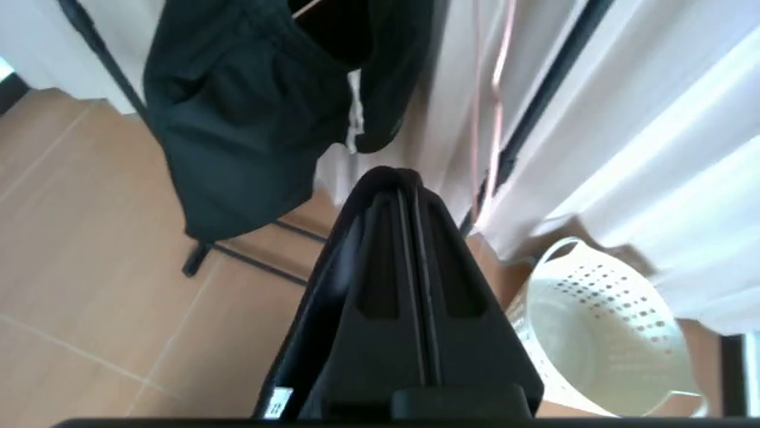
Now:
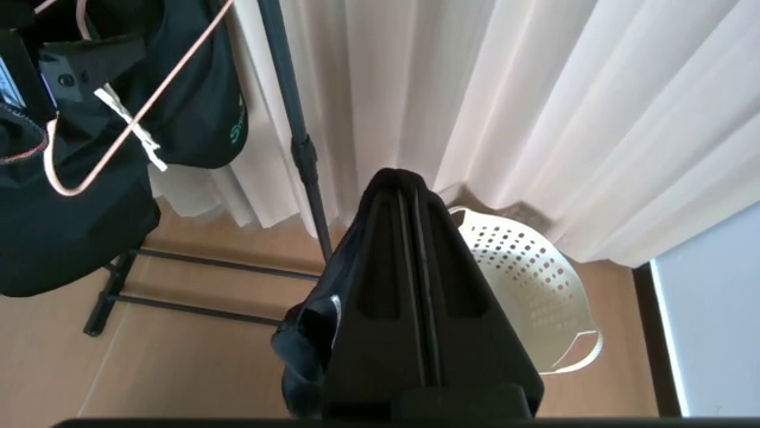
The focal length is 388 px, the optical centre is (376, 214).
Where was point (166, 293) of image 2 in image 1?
[258, 252]
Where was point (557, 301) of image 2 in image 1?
[648, 352]
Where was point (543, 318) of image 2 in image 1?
[624, 364]
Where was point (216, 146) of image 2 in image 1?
[376, 134]
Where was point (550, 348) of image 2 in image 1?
[630, 397]
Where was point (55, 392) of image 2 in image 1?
[149, 320]
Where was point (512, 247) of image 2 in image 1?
[607, 287]
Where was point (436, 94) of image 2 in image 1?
[601, 127]
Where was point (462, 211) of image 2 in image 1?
[574, 242]
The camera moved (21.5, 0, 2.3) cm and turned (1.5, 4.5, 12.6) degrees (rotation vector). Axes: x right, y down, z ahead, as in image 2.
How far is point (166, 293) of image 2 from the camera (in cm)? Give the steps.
Match in image 1: (258, 252)
Lens distortion: small
Without the rotation = (258, 252) rotated by (-1.5, -4.5, -12.6) degrees = (236, 292)
Disparity in x = 236 − 166 = 70 px
Pixels from centre = 236 − 376 = -140 px
Depth = (focal length × move right − pixels from centre × move ahead) / disparity = (388 × 21.5 − (-140) × 2.3) / 70 = (8342 − (-322)) / 70 = 8664 / 70 = 123.8 cm
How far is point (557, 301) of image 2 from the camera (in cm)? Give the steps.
Match in image 1: (648, 352)
Lens distortion: small
Without the rotation = (648, 352) rotated by (-1.5, -4.5, -12.6) degrees = (630, 299)
Disparity in x = 630 − 557 = 73 px
Pixels from centre = 630 − 376 = 254 px
Depth = (focal length × move right − pixels from centre × move ahead) / disparity = (388 × 21.5 − 254 × 2.3) / 73 = (8342 − 584.2) / 73 = 7757.8 / 73 = 106.3 cm
